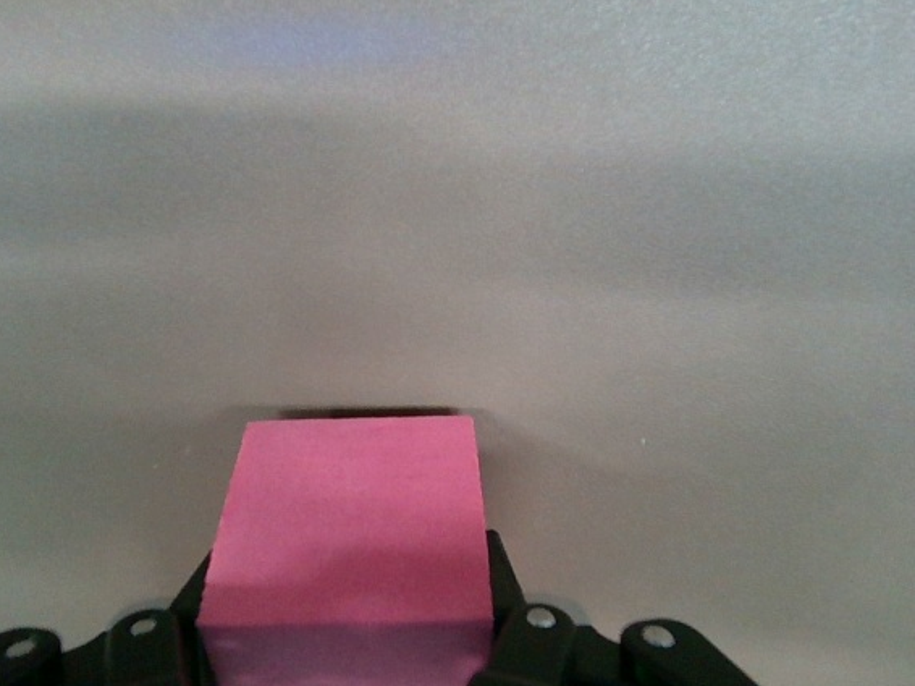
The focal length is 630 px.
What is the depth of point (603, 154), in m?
0.15
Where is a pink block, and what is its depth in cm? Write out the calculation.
Pixel: (349, 589)
Opposite edges: (210, 563), (487, 563)
Size in pixels = 487 − 210 = 277 px
True size ≈ 5.4 cm
Distance = focal length × true size / size in pixels = 630 × 5.4 / 277 = 12.3 cm
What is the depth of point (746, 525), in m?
0.18
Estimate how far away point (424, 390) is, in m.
0.17
